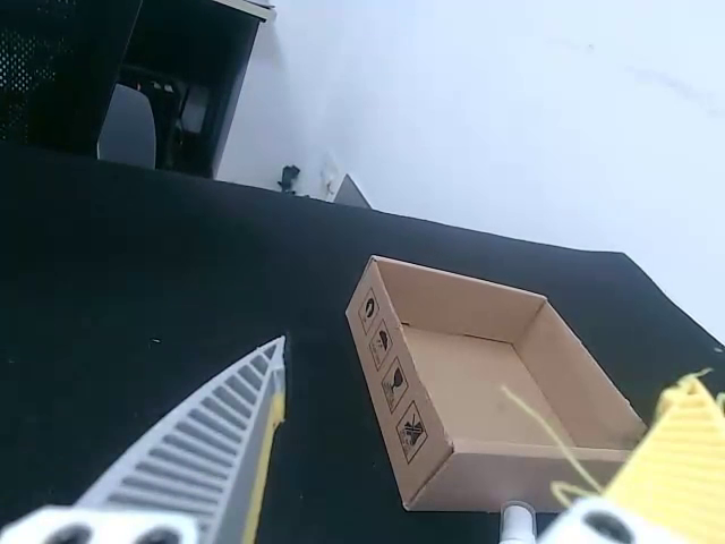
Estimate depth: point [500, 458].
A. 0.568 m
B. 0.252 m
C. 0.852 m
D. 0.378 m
B

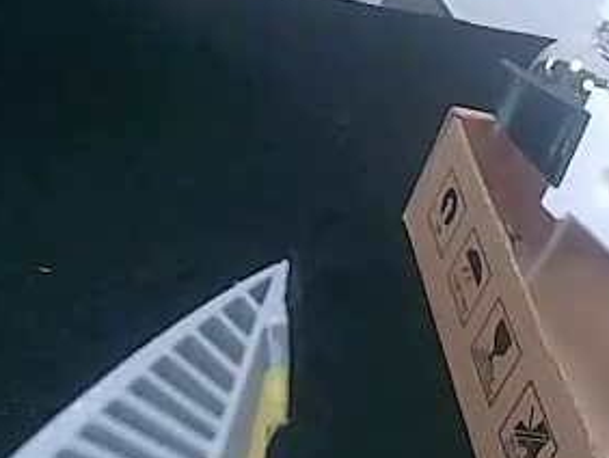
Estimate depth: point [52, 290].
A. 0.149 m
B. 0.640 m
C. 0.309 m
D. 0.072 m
C

